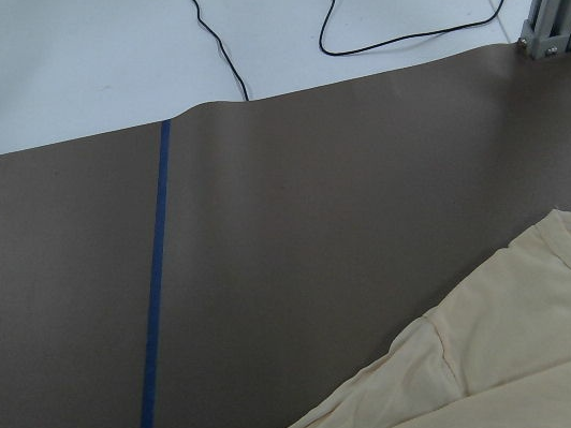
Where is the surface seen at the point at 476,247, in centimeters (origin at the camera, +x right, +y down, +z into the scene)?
(14.9, 2.6, 38.9)

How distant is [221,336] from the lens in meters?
0.396

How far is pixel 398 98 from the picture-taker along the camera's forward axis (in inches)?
18.98

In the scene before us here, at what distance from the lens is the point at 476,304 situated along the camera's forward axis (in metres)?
0.364

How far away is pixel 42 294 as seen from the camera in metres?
0.455

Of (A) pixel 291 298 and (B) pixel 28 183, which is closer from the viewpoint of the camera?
(A) pixel 291 298

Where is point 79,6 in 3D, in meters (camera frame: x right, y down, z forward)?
(-0.361, -0.365, 0.875)

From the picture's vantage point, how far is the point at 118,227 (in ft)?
1.558

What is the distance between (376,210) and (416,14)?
393 millimetres

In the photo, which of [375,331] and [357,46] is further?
[357,46]

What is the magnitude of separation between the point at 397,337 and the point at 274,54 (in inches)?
18.83

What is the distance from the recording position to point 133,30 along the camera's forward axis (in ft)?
2.646

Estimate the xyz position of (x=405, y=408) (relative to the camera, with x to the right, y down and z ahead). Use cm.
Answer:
(8.2, 13.3, 33.9)

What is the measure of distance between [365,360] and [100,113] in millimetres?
549

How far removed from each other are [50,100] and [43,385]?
501mm

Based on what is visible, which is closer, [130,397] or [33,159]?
[130,397]

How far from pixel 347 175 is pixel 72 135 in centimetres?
45.1

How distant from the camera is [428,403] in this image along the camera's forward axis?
0.338m

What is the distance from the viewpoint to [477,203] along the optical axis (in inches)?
16.07

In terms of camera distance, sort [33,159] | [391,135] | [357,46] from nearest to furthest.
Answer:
[391,135] → [33,159] → [357,46]

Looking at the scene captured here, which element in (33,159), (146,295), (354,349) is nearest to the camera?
(354,349)

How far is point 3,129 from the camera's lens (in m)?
0.751

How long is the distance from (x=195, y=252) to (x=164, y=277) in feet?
0.113
